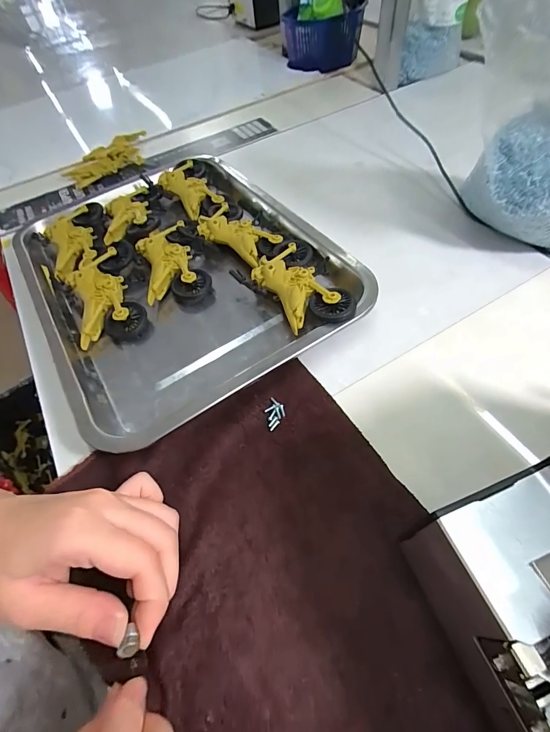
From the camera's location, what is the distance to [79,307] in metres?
0.370

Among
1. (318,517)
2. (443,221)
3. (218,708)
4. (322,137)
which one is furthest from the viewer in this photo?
(322,137)

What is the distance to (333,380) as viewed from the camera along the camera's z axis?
29.0cm

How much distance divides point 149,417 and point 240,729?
188 millimetres

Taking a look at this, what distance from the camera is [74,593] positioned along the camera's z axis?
0.180m

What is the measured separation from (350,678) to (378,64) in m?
0.753

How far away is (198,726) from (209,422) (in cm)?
16.7

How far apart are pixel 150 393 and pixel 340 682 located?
0.725 ft

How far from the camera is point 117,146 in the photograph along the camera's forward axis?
501 millimetres

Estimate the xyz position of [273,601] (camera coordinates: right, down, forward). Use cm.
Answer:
(-0.1, 13.8, 21.1)

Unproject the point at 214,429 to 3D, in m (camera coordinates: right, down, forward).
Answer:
(-0.046, 0.048, 0.272)

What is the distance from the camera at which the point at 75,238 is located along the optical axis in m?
0.387

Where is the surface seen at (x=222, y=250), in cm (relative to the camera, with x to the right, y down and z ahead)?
(-5.5, -12.0, 37.3)

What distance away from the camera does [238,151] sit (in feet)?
1.673

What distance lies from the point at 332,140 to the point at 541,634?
55.7cm

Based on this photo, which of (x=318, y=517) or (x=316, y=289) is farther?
(x=316, y=289)

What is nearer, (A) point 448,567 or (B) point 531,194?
(A) point 448,567

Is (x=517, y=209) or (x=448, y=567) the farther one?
(x=517, y=209)

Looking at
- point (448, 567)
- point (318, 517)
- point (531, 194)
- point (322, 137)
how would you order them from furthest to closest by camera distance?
point (322, 137) > point (531, 194) > point (318, 517) > point (448, 567)

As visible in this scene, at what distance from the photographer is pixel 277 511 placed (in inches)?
9.55

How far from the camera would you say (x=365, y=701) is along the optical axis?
0.182 m

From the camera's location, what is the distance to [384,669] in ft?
0.616

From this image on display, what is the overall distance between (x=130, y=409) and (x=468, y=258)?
34.2 cm
